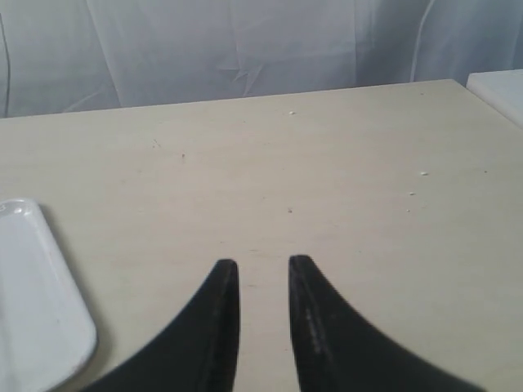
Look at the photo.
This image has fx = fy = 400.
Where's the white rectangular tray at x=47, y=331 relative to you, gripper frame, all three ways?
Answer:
left: 156 mm, down: 134 mm and forward: 142 mm
